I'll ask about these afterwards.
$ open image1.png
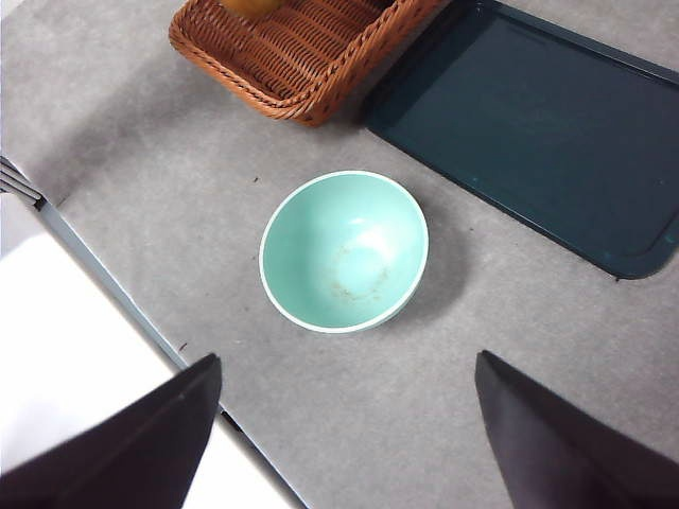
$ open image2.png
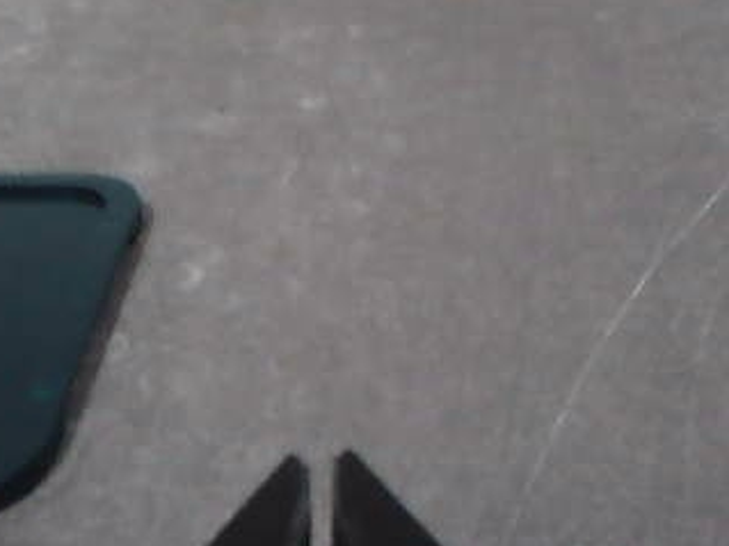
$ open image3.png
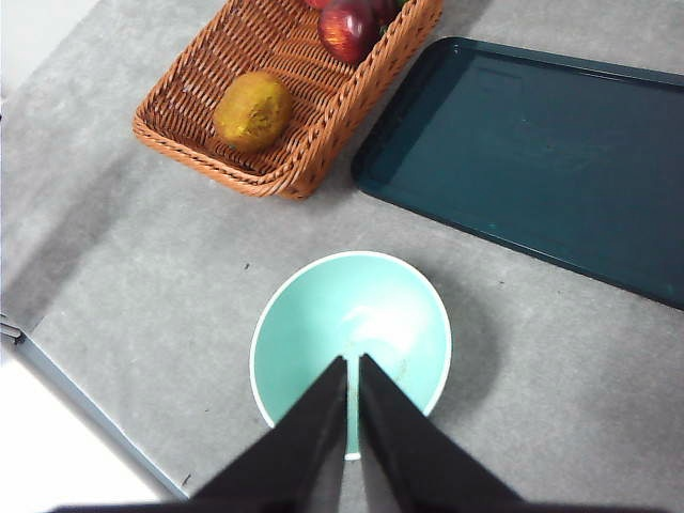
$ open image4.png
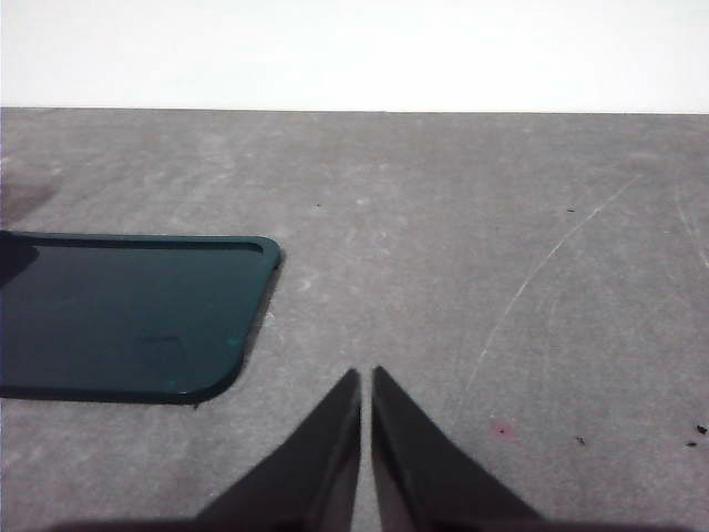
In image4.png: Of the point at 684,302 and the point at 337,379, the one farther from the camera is the point at 684,302.
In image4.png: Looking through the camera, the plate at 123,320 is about 31.8 cm away.
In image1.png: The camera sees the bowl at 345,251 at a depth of 38.3 cm.
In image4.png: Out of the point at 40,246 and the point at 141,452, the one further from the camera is the point at 40,246.
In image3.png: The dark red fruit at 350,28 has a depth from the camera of 38.5 cm.
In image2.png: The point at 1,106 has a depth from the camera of 44.9 cm.
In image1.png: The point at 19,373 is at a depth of 42.2 cm.
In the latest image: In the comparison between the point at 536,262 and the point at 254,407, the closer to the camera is the point at 254,407.
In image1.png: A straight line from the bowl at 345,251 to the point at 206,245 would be 12.8 cm long.
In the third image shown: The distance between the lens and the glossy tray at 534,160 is 34.4 cm.
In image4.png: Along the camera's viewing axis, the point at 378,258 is 38.1 cm out.
